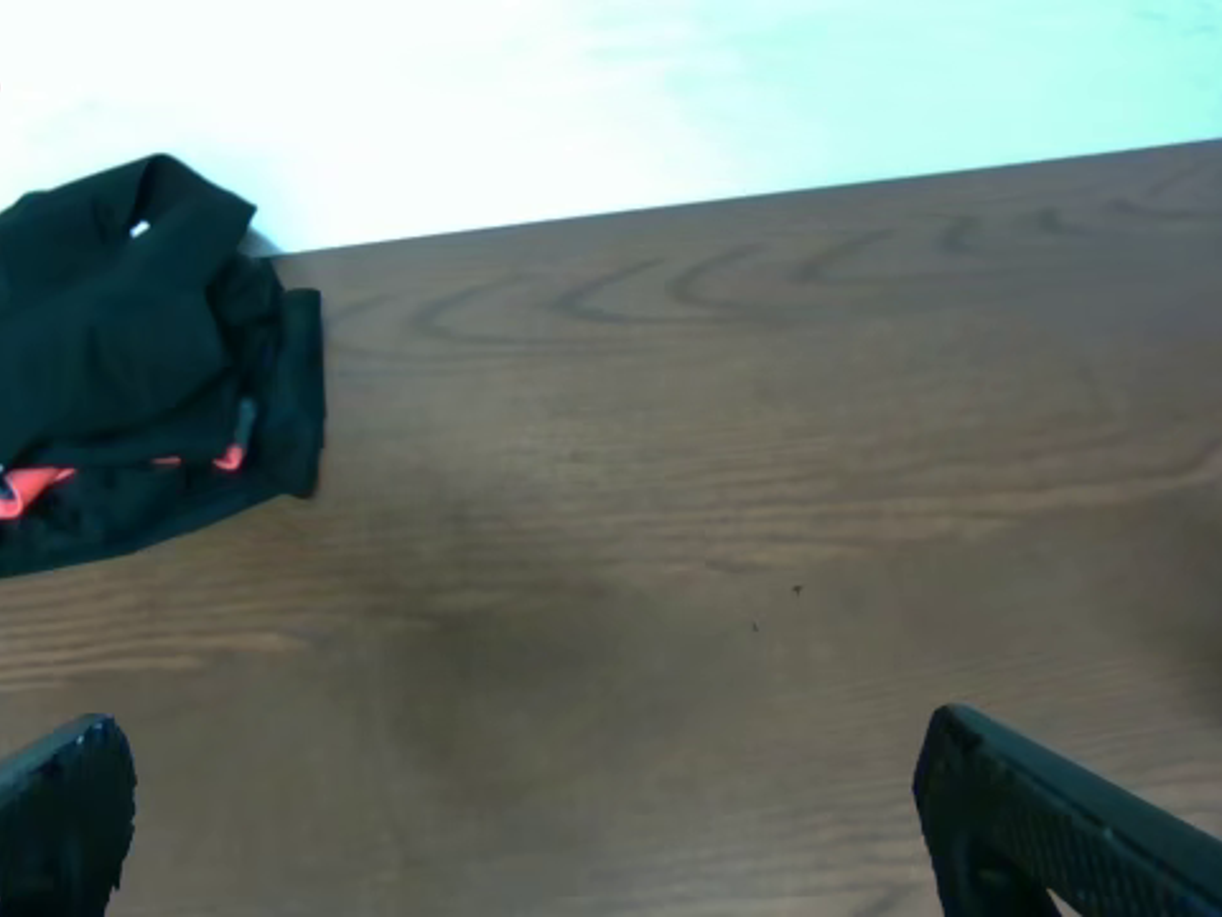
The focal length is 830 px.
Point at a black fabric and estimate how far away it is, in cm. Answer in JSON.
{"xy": [80, 342], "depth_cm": 43.7}
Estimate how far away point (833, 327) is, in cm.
62.3
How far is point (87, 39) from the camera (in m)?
0.53
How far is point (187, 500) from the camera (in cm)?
51.3
